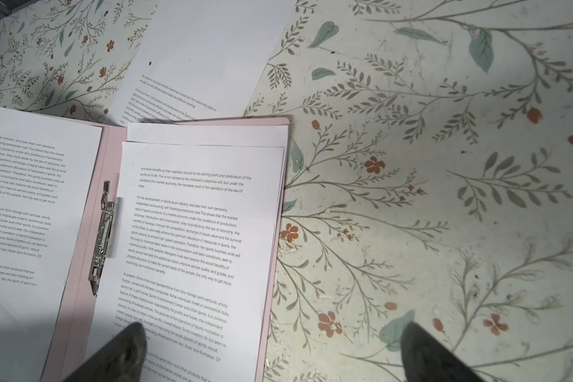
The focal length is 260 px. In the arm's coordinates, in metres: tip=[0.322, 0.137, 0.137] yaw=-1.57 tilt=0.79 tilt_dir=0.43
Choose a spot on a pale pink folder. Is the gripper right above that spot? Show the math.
Pale pink folder: at (68, 345)
Spot straight below the gripper: (331, 293)
Error right in the picture ≈ -0.313 m
Error up in the picture ≈ -0.068 m
Picture right, in the arm's axes = (cos(yaw), sin(yaw)) = (cos(-1.57), sin(-1.57)) = (0.001, -1.000)
Picture up, in the arm's axes = (-sin(yaw), cos(yaw)) = (1.000, 0.001)
Move = error right × picture right + error up × picture up = -0.313 × (0.001, -1.000) + (-0.068) × (1.000, 0.001) = (-0.068, 0.313) m
New position = tip + move = (0.322, 0.137) + (-0.068, 0.313) = (0.254, 0.450) m
Length of the move = √((-0.068)² + 0.313²) = 0.320 m
Lined up (within 0.02 m)? 0.320 ≥ 0.02, so no
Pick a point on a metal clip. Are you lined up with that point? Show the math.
Metal clip: at (108, 205)
Spot straight below the gripper: (331, 293)
Error right in the picture ≈ -0.263 m
Error up in the picture ≈ 0.085 m
Picture right, in the arm's axes = (cos(yaw), sin(yaw)) = (cos(-1.57), sin(-1.57)) = (0.001, -1.000)
Picture up, in the arm's axes = (-sin(yaw), cos(yaw)) = (1.000, 0.001)
Move = error right × picture right + error up × picture up = -0.263 × (0.001, -1.000) + 0.085 × (1.000, 0.001) = (0.085, 0.263) m
New position = tip + move = (0.322, 0.137) + (0.085, 0.263) = (0.407, 0.400) m
Length of the move = √(0.085² + 0.263²) = 0.276 m
Lined up (within 0.02 m)? 0.276 ≥ 0.02, so no
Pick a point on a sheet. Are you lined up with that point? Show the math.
Sheet: at (7, 172)
Spot straight below the gripper: (331, 293)
Error right in the picture ≈ -0.394 m
Error up in the picture ≈ 0.126 m
Picture right, in the arm's axes = (cos(yaw), sin(yaw)) = (cos(-1.57), sin(-1.57)) = (0.001, -1.000)
Picture up, in the arm's axes = (-sin(yaw), cos(yaw)) = (1.000, 0.001)
Move = error right × picture right + error up × picture up = -0.394 × (0.001, -1.000) + 0.126 × (1.000, 0.001) = (0.126, 0.394) m
New position = tip + move = (0.322, 0.137) + (0.126, 0.394) = (0.448, 0.531) m
Length of the move = √(0.126² + 0.394²) = 0.414 m
Lined up (within 0.02 m)? 0.414 ≥ 0.02, so no
